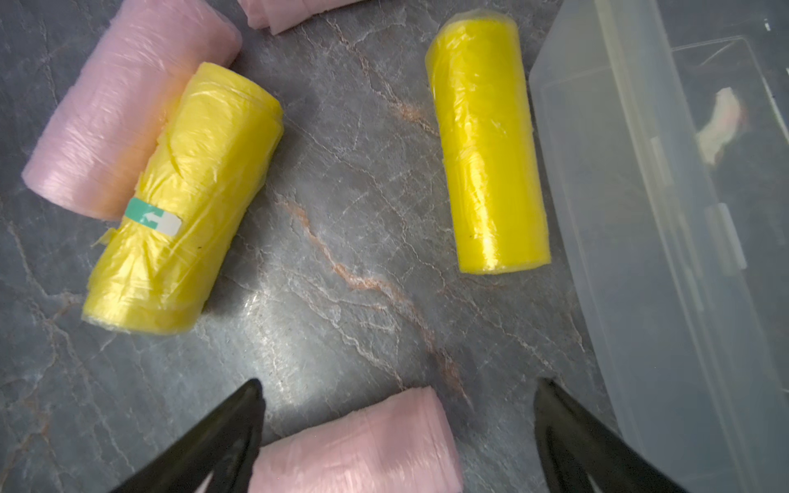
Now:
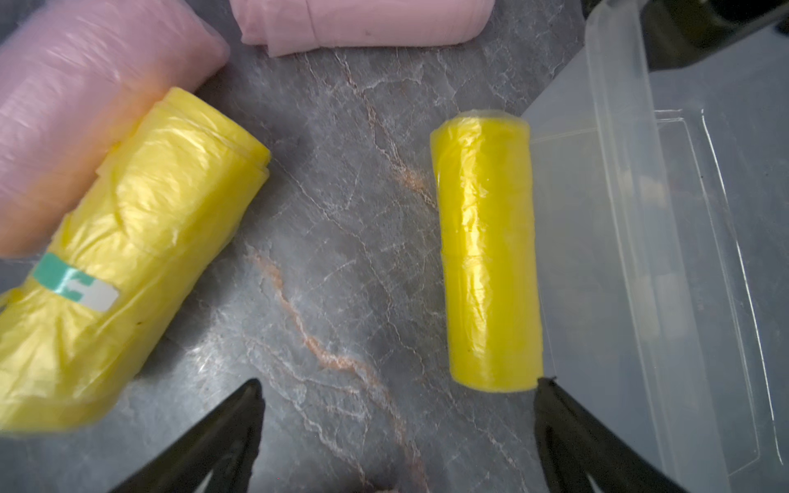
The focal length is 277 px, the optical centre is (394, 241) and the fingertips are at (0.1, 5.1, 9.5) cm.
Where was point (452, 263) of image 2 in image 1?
[450, 161]
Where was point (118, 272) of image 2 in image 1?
[179, 204]
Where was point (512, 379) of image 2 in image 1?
[517, 258]
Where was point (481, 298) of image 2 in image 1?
[478, 184]
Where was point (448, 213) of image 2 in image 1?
[443, 116]
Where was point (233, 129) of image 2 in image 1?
[247, 84]
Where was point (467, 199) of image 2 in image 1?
[457, 96]
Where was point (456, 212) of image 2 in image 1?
[450, 112]
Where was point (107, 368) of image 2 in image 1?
[181, 282]
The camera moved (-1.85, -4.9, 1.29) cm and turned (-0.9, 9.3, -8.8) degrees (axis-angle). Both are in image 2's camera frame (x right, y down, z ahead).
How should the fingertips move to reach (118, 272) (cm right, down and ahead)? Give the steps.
Match in image 1: (179, 204)
Lens distortion: small
Without the rotation = (179, 204) rotated by (0.9, -9.3, 8.8) degrees = (106, 152)
Shift in y = 152 − 272 = -120 px
Pixels from centre = 152 − 241 = -89 px
Depth = (focal length × move down − pixels from centre × move ahead) ÷ shift = (277 × (-4.9) − (-89) × 1.29) ÷ (-120) = (-1357.3 − (-114.81)) ÷ (-120) = -1242.49 ÷ (-120) = 10.4 cm
Right of the camera = (x − centre x) × depth ÷ focal length = (118 − 394) × 10.4 ÷ 277 = -10.4 cm
Down from the camera = (y − centre y) × depth ÷ focal length = (272 − 241) × 10.4 ÷ 277 = 1.2 cm
Offset = (right, down, depth) − fingertips = (-10.4, 1.2, 10.4) − (0.1, 5.1, 9.5) = (-10.5, -3.9, 0.9) cm
Is that point where the fingertips would close? no
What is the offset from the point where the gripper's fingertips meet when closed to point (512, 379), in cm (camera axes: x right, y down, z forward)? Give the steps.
Match in image 1: (517, 258)
Lens distortion: small
Without the rotation = (517, 258) rotated by (0.9, -9.3, 8.8) degrees = (463, 267)
Shift in y = 267 − 379 = -112 px
Pixels from centre = 267 − 241 = 26 px
Depth = (focal length × move down − pixels from centre × move ahead) ÷ shift = (277 × (-4.9) − 26 × 1.29) ÷ (-112) = (-1357.3 − 33.54) ÷ (-112) = -1390.84 ÷ (-112) = 12.4 cm
Right of the camera ≈ 5.3 cm
Down from the camera ≈ 5.8 cm
Offset = (right, down, depth) − fingertips = (5.3, 5.8, 12.4) − (0.1, 5.1, 9.5) = (5.2, 0.7, 2.9) cm
Is that point where the fingertips would close? no
